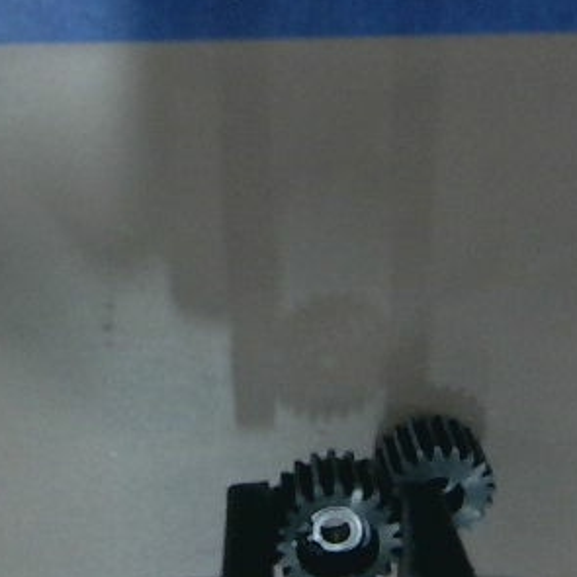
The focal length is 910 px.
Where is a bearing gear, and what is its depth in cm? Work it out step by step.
Position in the image: (343, 513)
Opposite edges: (280, 524), (398, 524)
Span in pixels = 398 - 280 = 118 px
True span ~ 1.9 cm
Depth = focal length * true span / span in pixels = 910 * 1.9 / 118 = 14.7 cm
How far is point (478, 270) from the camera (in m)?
0.164
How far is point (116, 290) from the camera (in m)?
0.161
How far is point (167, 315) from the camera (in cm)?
16.4
